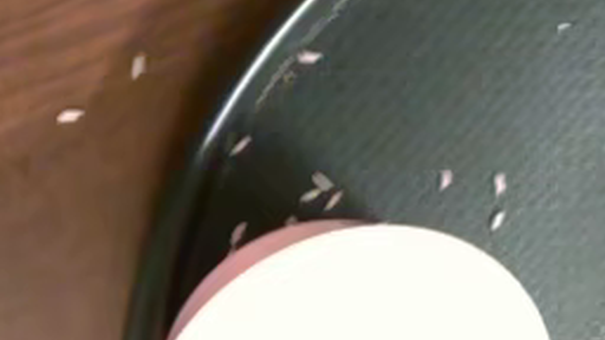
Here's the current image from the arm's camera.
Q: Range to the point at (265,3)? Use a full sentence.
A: The point at (265,3) sits 23.2 cm from the camera.
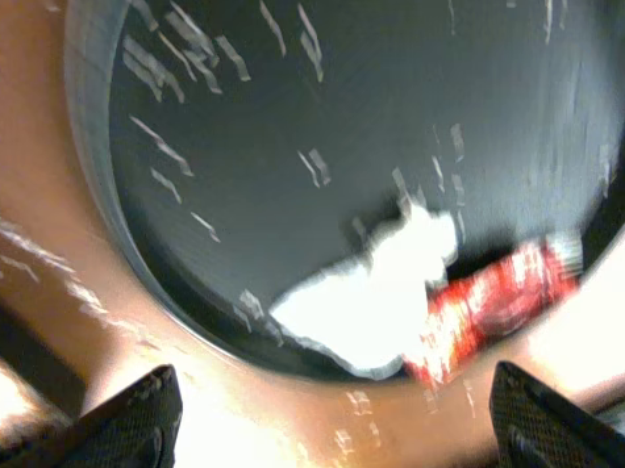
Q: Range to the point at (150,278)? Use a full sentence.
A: The point at (150,278) sits 27.0 cm from the camera.
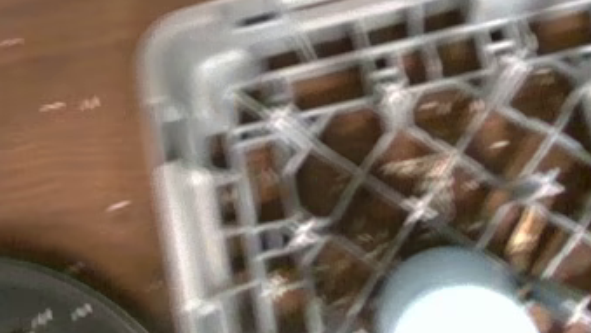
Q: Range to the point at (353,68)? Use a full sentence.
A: The point at (353,68) sits 34.1 cm from the camera.
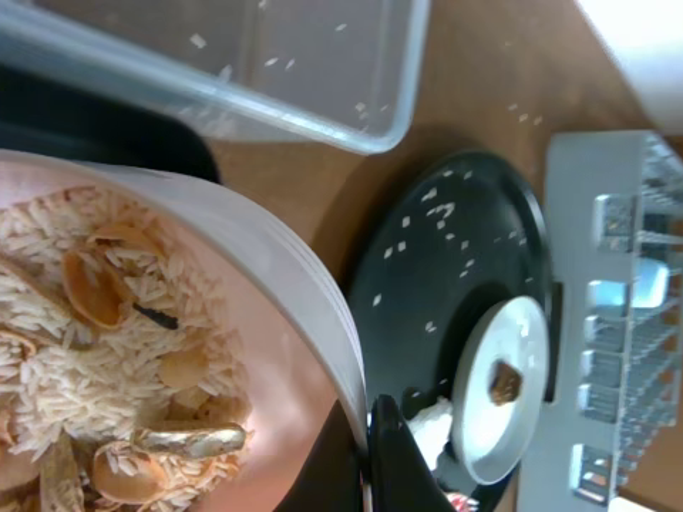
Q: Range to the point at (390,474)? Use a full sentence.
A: The point at (390,474) sits 6.3 cm from the camera.
